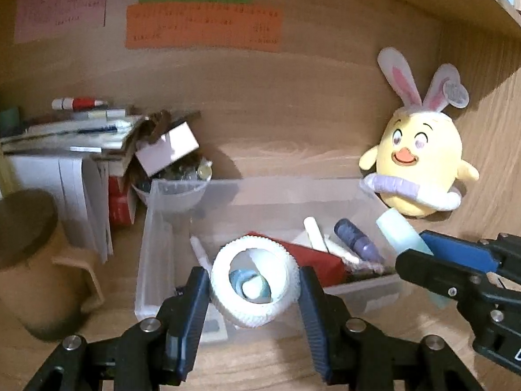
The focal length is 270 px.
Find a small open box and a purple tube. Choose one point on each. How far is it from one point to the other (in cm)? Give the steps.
Small open box: pixel (166, 150), depth ~ 30.2 cm
Purple tube: pixel (356, 247), depth ~ 30.3 cm
Gap across the image ~ 25.1 cm
Depth gap = 30.3 - 30.2 = 0.1 cm
Distance = sqrt(gap across the image**2 + depth gap**2) = sqrt(25.1**2 + 0.1**2) = 25.1 cm
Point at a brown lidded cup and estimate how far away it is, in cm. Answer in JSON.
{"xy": [30, 265], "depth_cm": 13.5}
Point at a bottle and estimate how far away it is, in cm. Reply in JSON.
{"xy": [400, 232], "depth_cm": 14.1}
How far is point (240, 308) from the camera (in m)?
0.101
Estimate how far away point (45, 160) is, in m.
0.186
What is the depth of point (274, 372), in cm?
19.8
